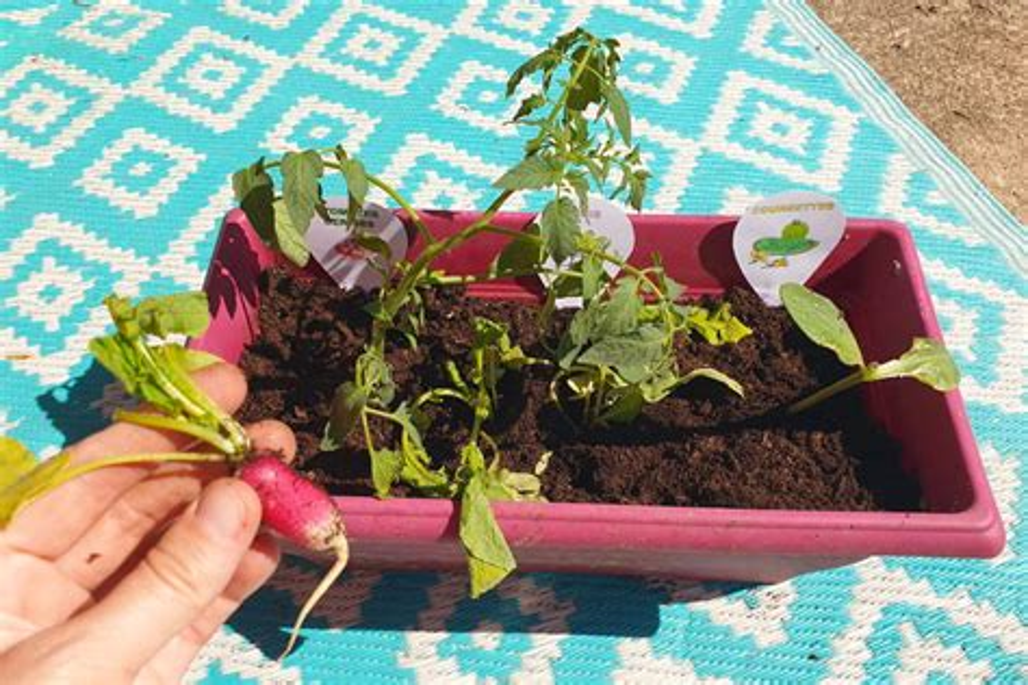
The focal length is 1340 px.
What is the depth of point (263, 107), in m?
0.829
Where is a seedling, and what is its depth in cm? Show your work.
Location: (549, 246)
Edges: (428, 493), (606, 42)
Span in the image = sqrt((606 - 428)^2 + (493 - 42)^2) = 485 px
Real span: about 19.7 cm
Distance from the camera = focal length * real span / span in the image = 1340 * 19.7 / 485 = 54.4 cm
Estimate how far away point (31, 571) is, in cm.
52.5
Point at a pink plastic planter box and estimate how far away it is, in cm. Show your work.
Location: (688, 530)
Edges: (194, 341), (974, 451)
Span in the image = sqrt((974 - 194)^2 + (451 - 341)^2) = 788 px
Real span: about 33.6 cm
Distance from the camera = focal length * real span / span in the image = 1340 * 33.6 / 788 = 57.1 cm
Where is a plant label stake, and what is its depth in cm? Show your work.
Location: (604, 228)
Edges: (558, 308), (621, 209)
Span in the image = sqrt((621 - 558)^2 + (308 - 209)^2) = 117 px
Real span: about 5.4 cm
Distance from the camera = focal length * real span / span in the image = 1340 * 5.4 / 117 = 61.8 cm
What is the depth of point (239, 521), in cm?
47.7
